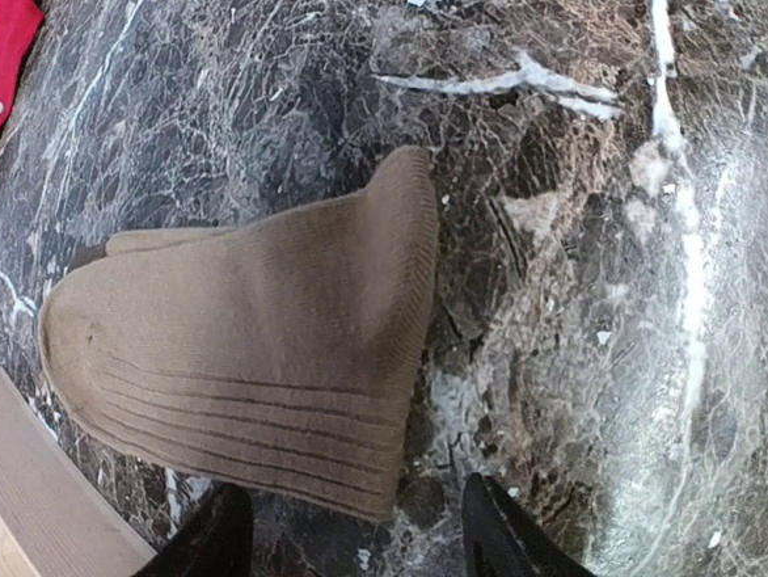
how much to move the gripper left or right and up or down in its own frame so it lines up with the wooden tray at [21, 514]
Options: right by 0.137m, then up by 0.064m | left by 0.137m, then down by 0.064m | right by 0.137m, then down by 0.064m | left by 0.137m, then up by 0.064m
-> left by 0.137m, then down by 0.064m
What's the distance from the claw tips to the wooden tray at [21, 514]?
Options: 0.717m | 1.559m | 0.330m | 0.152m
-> 0.152m
